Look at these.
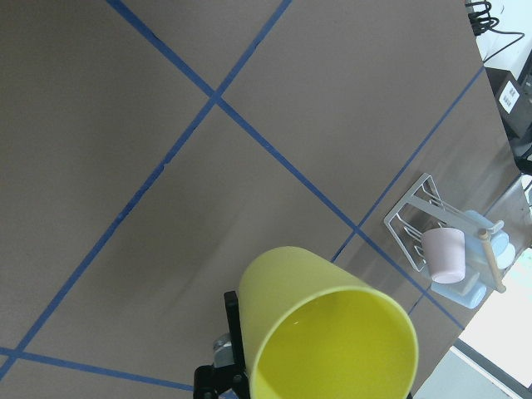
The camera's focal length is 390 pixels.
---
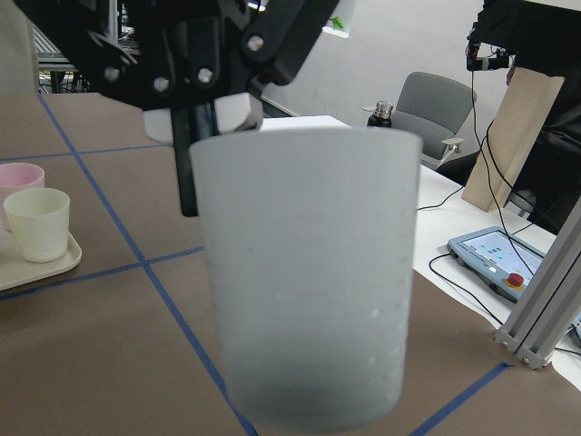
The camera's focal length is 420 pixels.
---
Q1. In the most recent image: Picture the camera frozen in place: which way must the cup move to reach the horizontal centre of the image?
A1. Right

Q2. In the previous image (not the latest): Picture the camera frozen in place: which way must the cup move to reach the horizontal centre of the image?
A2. Left

